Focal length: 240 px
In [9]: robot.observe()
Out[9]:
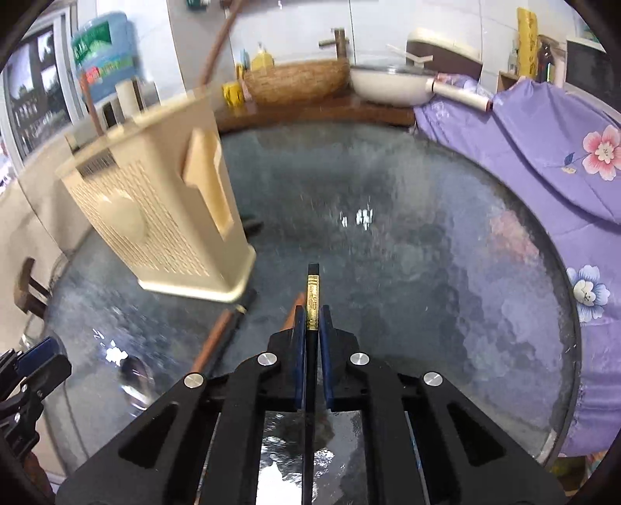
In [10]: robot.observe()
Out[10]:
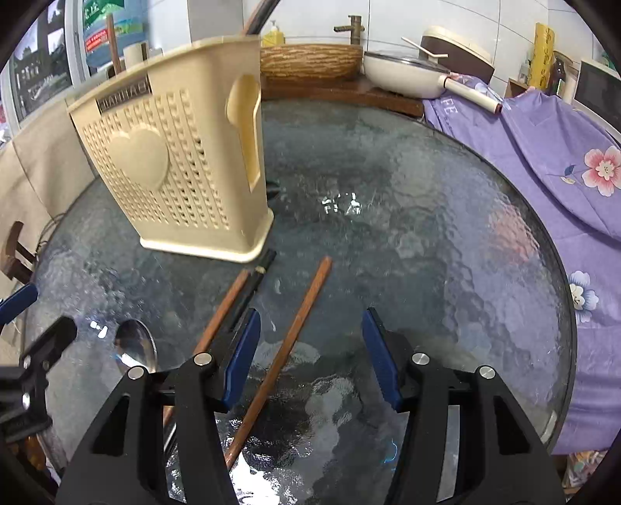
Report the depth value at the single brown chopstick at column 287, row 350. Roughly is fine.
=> Around 14 cm.
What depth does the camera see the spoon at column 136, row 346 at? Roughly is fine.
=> About 12 cm.
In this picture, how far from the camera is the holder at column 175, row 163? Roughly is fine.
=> Roughly 12 cm.
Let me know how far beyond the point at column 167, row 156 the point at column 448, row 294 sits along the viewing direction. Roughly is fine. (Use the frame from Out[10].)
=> The gap is 5 cm.
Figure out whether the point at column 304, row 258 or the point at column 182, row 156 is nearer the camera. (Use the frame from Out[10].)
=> The point at column 182, row 156.
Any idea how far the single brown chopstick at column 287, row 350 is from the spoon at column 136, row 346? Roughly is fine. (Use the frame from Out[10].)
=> Somewhere around 10 cm.
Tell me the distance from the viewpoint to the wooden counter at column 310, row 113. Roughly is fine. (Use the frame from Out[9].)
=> Depth: 62 cm.
